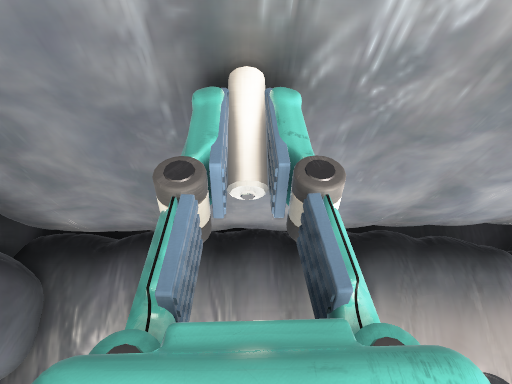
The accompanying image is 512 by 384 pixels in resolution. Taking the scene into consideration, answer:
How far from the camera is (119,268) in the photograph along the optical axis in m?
0.327

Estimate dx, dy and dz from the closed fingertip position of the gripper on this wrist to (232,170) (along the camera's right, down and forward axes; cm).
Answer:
(-0.4, 1.3, -1.6)

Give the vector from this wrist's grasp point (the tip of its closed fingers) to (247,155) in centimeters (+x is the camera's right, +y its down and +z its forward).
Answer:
(0.0, 0.8, -1.6)

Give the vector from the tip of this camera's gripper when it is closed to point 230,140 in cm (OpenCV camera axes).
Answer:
(-0.5, 0.2, -1.0)

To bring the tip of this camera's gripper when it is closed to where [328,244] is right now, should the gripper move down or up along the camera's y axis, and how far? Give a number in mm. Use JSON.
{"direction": "down", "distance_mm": 32}

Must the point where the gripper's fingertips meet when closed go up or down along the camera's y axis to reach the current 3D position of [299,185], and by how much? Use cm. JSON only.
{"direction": "down", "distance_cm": 1.8}

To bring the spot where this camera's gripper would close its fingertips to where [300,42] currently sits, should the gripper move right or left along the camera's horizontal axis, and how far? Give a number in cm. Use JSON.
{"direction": "right", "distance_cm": 1.9}

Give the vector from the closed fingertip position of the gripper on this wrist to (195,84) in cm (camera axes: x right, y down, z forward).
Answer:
(-2.1, -2.3, 1.3)

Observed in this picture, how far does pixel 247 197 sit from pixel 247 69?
0.048m

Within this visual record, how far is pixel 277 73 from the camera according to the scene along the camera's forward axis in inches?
5.65

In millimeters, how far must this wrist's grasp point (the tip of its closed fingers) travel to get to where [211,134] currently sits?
23

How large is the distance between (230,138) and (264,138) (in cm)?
1.2

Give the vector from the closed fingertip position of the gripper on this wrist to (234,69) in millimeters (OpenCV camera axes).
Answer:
(-5, -27, 5)

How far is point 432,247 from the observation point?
362mm

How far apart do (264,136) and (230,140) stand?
1.2 centimetres

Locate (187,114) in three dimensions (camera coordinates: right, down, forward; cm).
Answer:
(-3.1, -3.5, 16.7)

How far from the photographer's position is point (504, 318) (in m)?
0.322

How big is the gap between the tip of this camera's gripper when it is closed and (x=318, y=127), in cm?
5.5

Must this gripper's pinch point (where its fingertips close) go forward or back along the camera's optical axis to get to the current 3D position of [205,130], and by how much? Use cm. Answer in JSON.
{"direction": "back", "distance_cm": 1.9}

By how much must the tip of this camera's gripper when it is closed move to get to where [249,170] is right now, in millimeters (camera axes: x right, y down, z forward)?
(1, 13, -18)
